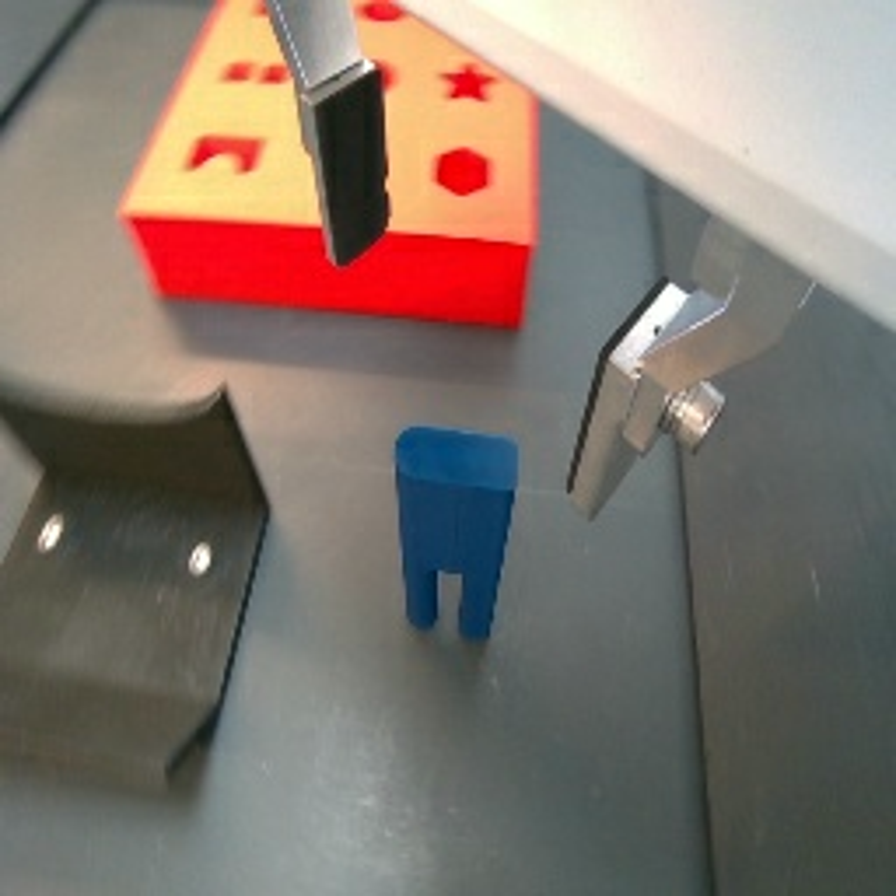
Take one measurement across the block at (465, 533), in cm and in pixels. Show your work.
True span ≈ 3.7 cm
Edges: (400, 533), (505, 533)
Span in pixels = 505 − 400 = 105 px
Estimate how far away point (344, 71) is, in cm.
12.2
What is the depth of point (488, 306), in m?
0.321
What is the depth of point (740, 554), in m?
0.240
